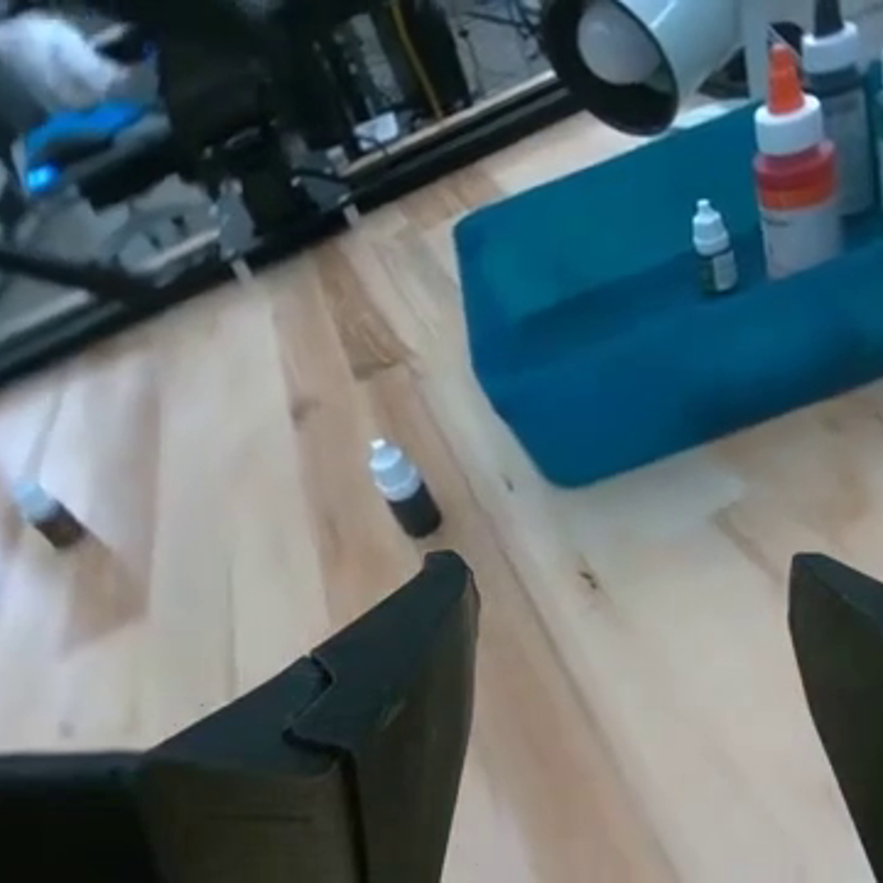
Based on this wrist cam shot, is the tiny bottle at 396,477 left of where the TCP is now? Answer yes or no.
yes

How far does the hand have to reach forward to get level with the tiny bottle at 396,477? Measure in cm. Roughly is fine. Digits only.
22

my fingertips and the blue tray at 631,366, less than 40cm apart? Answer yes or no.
yes

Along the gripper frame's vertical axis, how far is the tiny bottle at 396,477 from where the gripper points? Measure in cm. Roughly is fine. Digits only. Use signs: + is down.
8

